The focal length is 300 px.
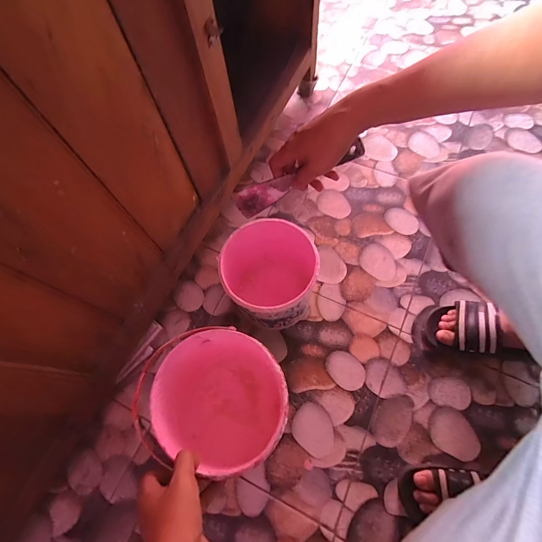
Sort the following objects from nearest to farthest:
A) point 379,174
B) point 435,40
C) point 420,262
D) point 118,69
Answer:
point 118,69 < point 420,262 < point 379,174 < point 435,40

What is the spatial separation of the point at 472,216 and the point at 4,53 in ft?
1.586

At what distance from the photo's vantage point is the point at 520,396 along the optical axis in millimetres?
604

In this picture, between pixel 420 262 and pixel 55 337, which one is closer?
pixel 55 337

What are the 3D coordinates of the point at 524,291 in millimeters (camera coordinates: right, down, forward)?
(291, 24, 349)

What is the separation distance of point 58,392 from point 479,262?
608mm

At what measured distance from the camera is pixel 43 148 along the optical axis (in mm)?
316

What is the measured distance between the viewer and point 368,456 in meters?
0.581

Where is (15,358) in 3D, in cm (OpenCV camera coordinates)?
(-31.0, 10.6, 37.0)

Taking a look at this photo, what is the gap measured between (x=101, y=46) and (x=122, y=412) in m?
0.626

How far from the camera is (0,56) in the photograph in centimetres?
26.1

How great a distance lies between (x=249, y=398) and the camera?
1.828ft

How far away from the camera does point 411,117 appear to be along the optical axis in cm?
34.8

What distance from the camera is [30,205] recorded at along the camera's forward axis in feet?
1.062

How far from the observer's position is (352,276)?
2.348 feet

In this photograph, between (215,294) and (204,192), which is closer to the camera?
(204,192)

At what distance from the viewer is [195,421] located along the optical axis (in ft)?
1.749

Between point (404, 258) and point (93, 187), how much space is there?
64.8 cm

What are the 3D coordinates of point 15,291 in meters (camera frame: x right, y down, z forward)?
(-0.287, 0.024, 0.341)

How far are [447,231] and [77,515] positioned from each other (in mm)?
794

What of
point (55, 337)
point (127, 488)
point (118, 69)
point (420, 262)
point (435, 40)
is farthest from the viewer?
point (435, 40)

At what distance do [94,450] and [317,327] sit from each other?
0.510 metres

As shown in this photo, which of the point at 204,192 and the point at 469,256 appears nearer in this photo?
the point at 469,256
